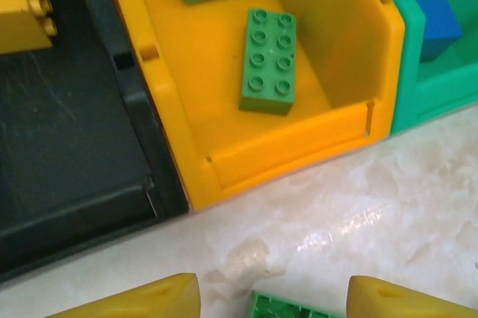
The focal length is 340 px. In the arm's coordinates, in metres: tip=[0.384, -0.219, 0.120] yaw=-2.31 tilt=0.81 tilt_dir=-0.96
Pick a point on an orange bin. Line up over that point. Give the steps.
Orange bin: at (229, 149)
Spot straight below the gripper: (230, 286)
Gap right in the picture ≈ -0.009 m
Gap up in the picture ≈ 0.062 m
Picture right, in the arm's axes = (cos(yaw), sin(yaw)) = (cos(-2.31), sin(-2.31)) = (-0.674, -0.739)
Picture up, in the arm's axes = (-sin(yaw), cos(yaw)) = (0.739, -0.674)
Move = gap right × picture right + gap up × picture up = -0.009 × (-0.674, -0.739) + 0.062 × (0.739, -0.674) = (0.052, -0.035) m
Target = tip + move = (0.384, -0.219) + (0.052, -0.035) = (0.436, -0.254) m
Distance to move = √(0.052² + (-0.035)²) = 0.063 m
Lined up already (within 0.02 m)? 0.063 ≥ 0.02, so no
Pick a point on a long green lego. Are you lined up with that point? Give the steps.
Long green lego: at (270, 61)
Spot straight below the gripper: (230, 286)
Gap right in the picture ≈ 0.014 m
Gap up in the picture ≈ 0.130 m
Picture right, in the arm's axes = (cos(yaw), sin(yaw)) = (cos(-2.31), sin(-2.31)) = (-0.674, -0.739)
Picture up, in the arm's axes = (-sin(yaw), cos(yaw)) = (0.739, -0.674)
Move = gap right × picture right + gap up × picture up = 0.014 × (-0.674, -0.739) + 0.130 × (0.739, -0.674) = (0.087, -0.098) m
Target = tip + move = (0.384, -0.219) + (0.087, -0.098) = (0.471, -0.317) m
Distance to move = √(0.087² + (-0.098)²) = 0.131 m
Lined up (within 0.02 m)? 0.131 ≥ 0.02, so no
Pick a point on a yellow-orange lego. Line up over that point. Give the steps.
Yellow-orange lego: at (28, 28)
Spot straight below the gripper: (230, 286)
Gap right in the picture ≈ -0.121 m
Gap up in the picture ≈ 0.133 m
Picture right, in the arm's axes = (cos(yaw), sin(yaw)) = (cos(-2.31), sin(-2.31)) = (-0.674, -0.739)
Picture up, in the arm's axes = (-sin(yaw), cos(yaw)) = (0.739, -0.674)
Move = gap right × picture right + gap up × picture up = -0.121 × (-0.674, -0.739) + 0.133 × (0.739, -0.674) = (0.180, 0.000) m
Target = tip + move = (0.384, -0.219) + (0.180, 0.000) = (0.564, -0.219) m
Distance to move = √(0.180² + 0.000²) = 0.180 m
Lined up already (within 0.02 m)? 0.180 ≥ 0.02, so no
